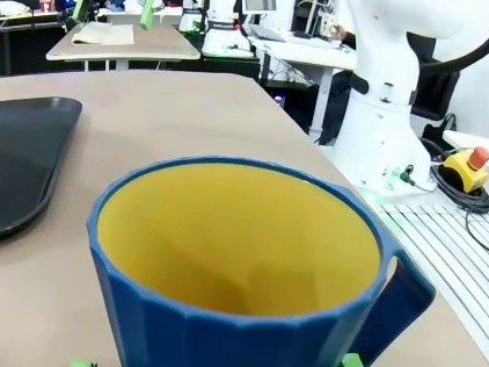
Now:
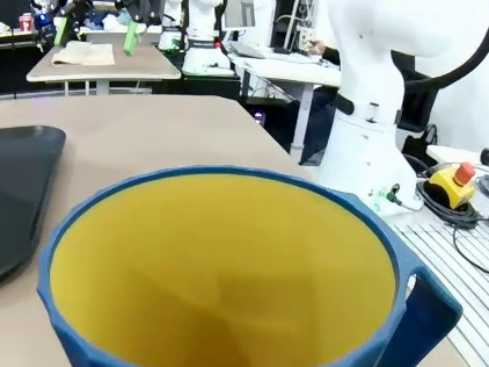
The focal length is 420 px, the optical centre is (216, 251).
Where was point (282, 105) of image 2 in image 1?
[302, 88]
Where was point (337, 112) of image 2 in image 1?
[353, 91]
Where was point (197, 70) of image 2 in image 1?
[216, 51]
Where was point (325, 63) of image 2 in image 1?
[345, 48]
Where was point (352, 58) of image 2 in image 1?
[367, 39]
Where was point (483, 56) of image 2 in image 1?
out of view
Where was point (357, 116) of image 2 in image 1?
[372, 96]
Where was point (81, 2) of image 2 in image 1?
out of view
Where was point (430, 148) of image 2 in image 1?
[446, 133]
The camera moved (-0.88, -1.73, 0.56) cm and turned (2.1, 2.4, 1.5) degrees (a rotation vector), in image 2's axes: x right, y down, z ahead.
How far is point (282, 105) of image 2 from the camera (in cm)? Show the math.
In image 1: (302, 88)
Lens distortion: too large to triangulate
Estimated depth ≈ 251.4 cm
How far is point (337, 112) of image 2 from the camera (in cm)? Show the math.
In image 1: (353, 91)
Lens distortion: too large to triangulate
Estimated depth ≈ 67.5 cm
